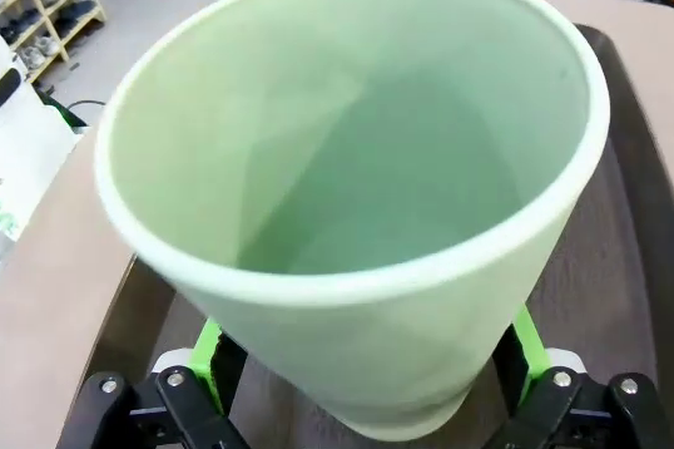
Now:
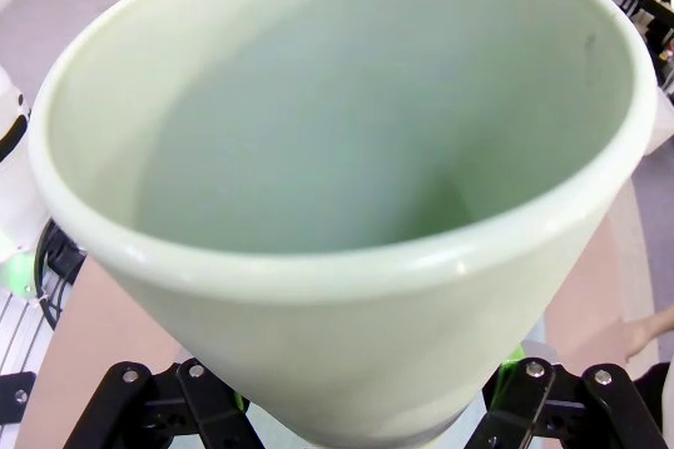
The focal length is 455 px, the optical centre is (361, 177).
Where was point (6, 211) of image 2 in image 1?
[13, 175]
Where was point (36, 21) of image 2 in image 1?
[108, 98]
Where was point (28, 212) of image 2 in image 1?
[37, 177]
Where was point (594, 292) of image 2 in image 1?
out of view
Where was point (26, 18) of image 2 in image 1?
[97, 97]
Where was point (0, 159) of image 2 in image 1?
out of view
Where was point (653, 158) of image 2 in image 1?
out of view
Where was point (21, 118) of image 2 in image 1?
[14, 72]
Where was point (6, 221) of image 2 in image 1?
[16, 188]
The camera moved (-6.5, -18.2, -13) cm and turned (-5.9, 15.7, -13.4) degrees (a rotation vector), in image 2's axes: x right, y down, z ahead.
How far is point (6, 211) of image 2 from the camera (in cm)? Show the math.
Match in image 1: (13, 175)
Lens distortion: too large to triangulate
Estimated depth ≈ 41.5 cm
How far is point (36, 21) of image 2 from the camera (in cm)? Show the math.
Match in image 1: (108, 98)
Lens distortion: too large to triangulate
Estimated depth ≈ 165.5 cm
